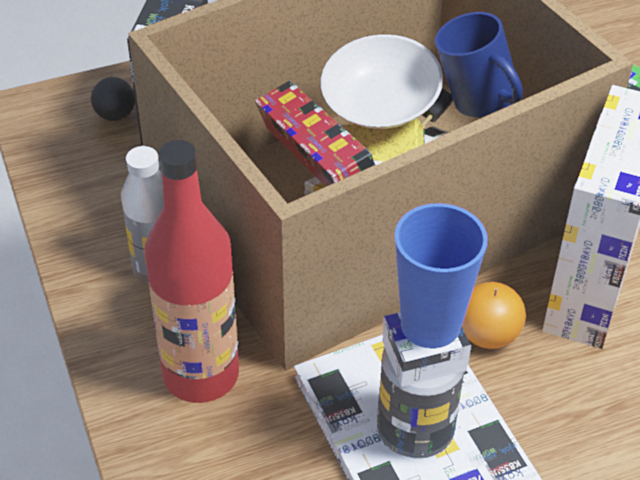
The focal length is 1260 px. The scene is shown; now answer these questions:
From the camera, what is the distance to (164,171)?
1.025 metres

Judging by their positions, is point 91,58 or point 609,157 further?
point 91,58

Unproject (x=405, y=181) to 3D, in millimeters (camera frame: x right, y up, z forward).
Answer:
(78, 53, 1148)

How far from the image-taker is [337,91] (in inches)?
51.37

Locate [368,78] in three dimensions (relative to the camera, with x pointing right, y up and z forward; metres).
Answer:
(0.051, 0.170, 1.325)

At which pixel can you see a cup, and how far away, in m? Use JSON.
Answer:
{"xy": [435, 289], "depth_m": 0.990}

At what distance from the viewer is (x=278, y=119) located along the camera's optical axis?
128.7cm

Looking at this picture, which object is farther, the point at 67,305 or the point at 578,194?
the point at 67,305

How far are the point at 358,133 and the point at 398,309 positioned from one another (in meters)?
0.188

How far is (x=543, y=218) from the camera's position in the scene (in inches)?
52.37

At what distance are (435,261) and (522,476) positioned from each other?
23.5 centimetres

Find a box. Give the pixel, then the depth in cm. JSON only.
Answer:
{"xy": [599, 226], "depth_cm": 114.9}

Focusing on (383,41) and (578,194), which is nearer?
(578,194)

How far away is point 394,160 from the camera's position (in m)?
1.135

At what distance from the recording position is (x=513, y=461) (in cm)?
115.9

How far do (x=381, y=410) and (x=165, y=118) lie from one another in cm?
36.8

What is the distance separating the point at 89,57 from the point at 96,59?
0.017 meters

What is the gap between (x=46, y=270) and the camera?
1.334m

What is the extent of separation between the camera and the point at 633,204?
3.658 feet
